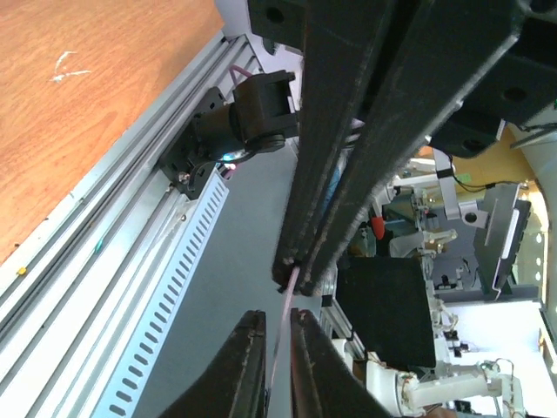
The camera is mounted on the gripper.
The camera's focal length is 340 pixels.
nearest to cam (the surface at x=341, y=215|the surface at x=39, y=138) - The surface at x=341, y=215
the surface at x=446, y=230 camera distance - 334 centimetres
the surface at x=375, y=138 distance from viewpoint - 8 centimetres
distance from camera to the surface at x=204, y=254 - 44 centimetres
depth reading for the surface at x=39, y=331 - 25 centimetres
